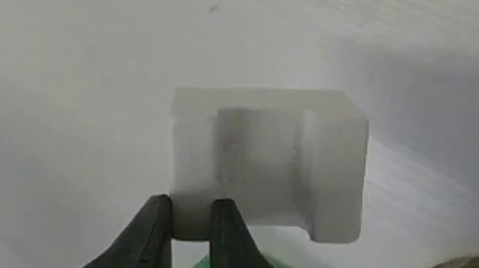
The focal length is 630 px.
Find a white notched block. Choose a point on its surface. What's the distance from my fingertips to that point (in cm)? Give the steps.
Where the fingertips would meet: at (192, 211), depth ≈ 14.9 cm
White notched block: at (283, 152), depth ≈ 14.9 cm
Ahead = object depth − fingertip depth = 14.9 − 14.9 = 0.0 cm
Right of the fingertips ≈ 2.2 cm
Down from the fingertips ≈ -1.4 cm
Distance = √(ahead² + right² + down²) = √(0.0² + 2.2² + (-1.4)²) = 2.6 cm
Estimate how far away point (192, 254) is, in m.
0.287
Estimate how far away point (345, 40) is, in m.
0.213
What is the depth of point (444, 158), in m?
0.207
